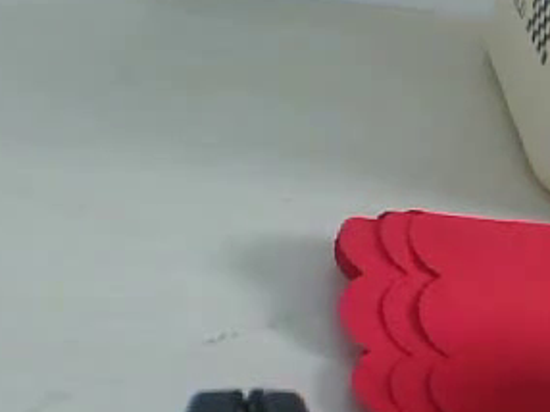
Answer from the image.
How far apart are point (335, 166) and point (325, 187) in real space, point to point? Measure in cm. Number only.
2.0
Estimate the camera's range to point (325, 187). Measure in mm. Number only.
479
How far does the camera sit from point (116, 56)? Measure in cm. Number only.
56.6
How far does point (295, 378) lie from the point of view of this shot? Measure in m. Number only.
0.368
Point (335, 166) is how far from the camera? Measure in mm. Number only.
494
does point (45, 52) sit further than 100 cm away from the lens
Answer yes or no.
no
